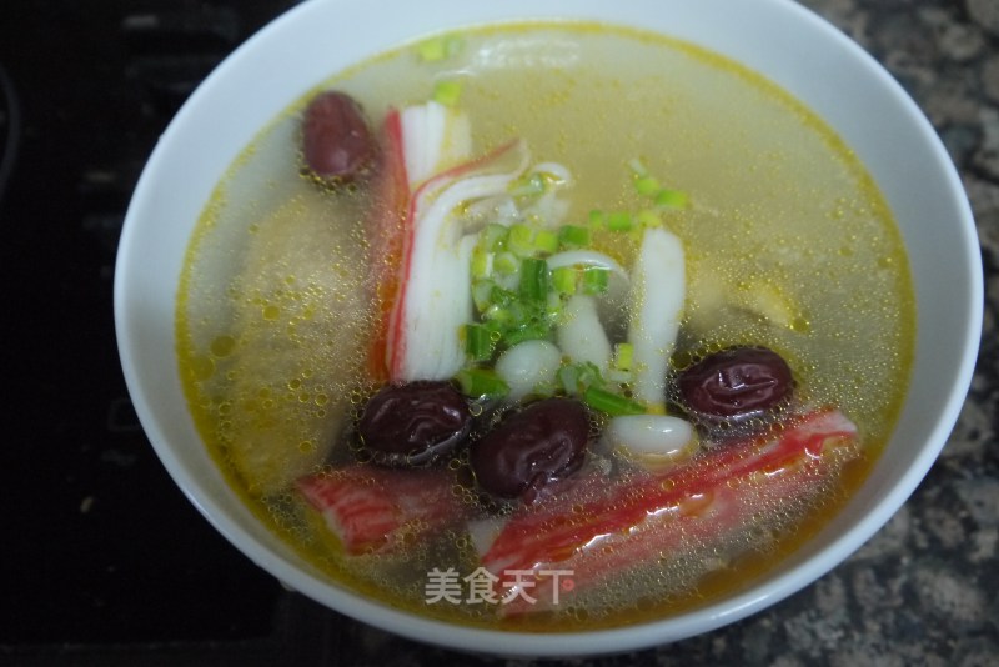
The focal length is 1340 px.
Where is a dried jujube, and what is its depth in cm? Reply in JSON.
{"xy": [531, 449], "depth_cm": 25.7}
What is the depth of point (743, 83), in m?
0.318
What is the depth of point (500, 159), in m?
0.307
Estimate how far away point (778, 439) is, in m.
0.268
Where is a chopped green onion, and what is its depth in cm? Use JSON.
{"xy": [611, 402], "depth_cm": 26.7}
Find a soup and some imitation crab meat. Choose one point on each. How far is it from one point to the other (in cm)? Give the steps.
Soup: at (547, 329), depth ≈ 27.9 cm
Imitation crab meat: at (430, 237), depth ≈ 29.1 cm
Gap in the image plane ≈ 3.2 cm
Depth gap = 29.1 − 27.9 = 1.2 cm
Total distance = √(gap in the image plane² + depth gap²) = √(3.2² + 1.2²) = 3.4 cm
